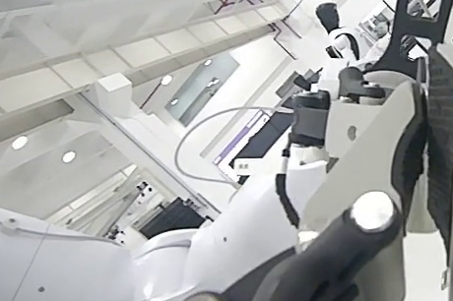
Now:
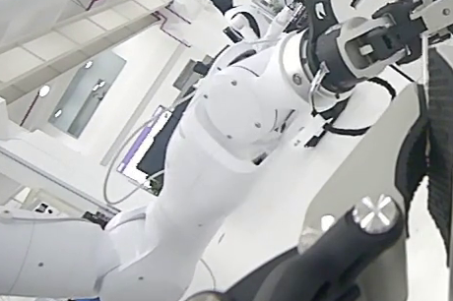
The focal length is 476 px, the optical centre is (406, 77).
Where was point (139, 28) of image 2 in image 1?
[256, 35]
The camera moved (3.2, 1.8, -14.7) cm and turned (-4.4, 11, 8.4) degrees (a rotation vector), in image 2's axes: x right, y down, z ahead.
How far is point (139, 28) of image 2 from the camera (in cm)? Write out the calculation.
In image 1: (256, 35)
Lens distortion: too large to triangulate
Depth by eye ≈ 579.6 cm
